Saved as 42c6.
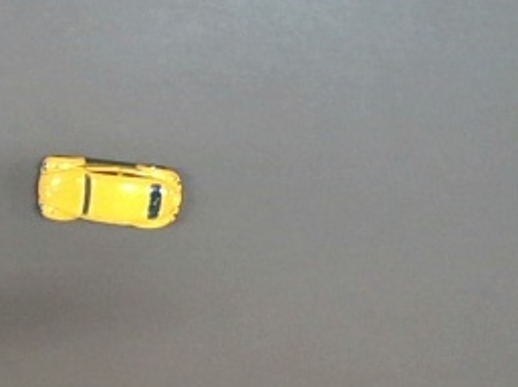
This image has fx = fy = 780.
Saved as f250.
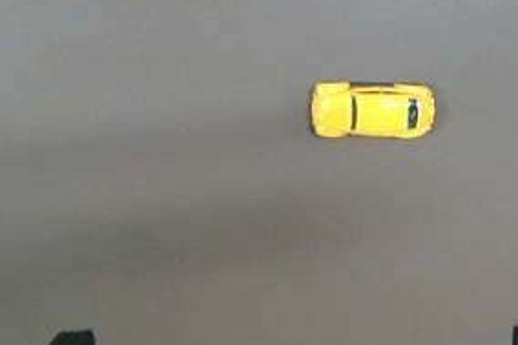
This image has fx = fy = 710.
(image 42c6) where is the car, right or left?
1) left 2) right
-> 1
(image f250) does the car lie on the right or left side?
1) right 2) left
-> 1
